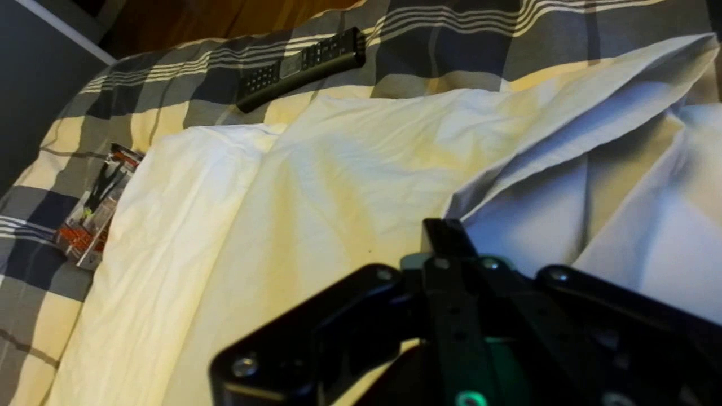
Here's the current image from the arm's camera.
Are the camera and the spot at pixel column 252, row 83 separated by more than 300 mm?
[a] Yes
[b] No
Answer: a
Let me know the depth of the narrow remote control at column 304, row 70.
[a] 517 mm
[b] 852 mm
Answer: a
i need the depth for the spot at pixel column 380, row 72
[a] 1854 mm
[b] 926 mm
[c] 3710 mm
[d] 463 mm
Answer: d
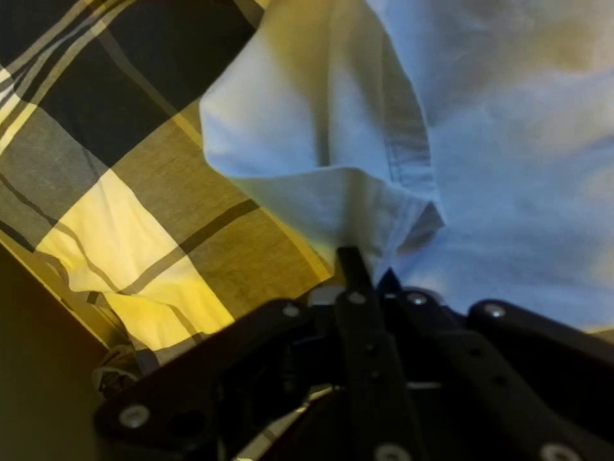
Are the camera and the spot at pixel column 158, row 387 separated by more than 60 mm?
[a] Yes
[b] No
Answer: a
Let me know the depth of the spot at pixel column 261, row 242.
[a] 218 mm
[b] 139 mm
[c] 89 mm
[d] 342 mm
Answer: d
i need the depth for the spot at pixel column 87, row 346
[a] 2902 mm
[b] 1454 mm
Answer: b
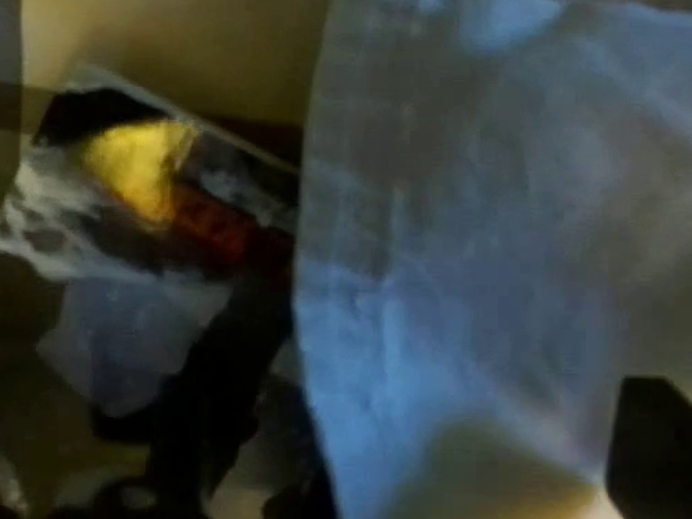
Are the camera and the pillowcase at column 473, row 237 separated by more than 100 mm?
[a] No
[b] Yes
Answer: b
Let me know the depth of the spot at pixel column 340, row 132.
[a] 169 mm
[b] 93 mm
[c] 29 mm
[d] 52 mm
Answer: a
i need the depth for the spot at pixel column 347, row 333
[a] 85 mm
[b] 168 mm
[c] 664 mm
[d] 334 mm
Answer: b
